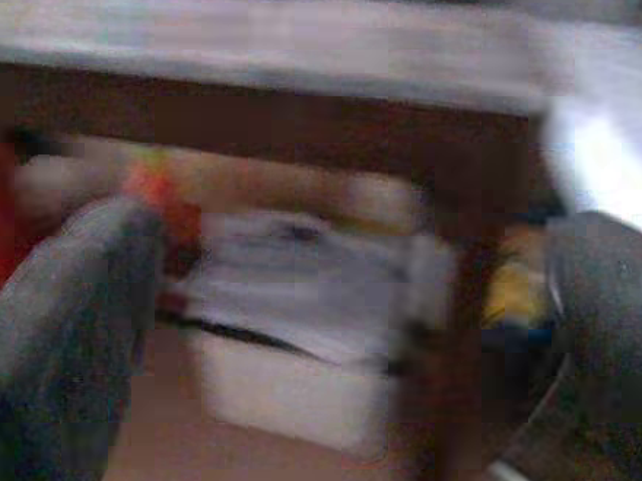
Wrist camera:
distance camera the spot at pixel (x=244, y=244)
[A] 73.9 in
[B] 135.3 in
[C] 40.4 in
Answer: C
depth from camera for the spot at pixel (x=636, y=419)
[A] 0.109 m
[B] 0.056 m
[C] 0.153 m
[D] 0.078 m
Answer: D
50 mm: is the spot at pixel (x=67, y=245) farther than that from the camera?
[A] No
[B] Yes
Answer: B
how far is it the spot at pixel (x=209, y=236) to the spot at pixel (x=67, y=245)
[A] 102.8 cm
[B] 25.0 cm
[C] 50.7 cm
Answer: A
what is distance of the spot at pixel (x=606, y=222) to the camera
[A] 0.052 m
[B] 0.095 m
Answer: B
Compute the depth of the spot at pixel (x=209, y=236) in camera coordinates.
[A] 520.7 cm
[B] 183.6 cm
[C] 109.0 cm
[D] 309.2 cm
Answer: C
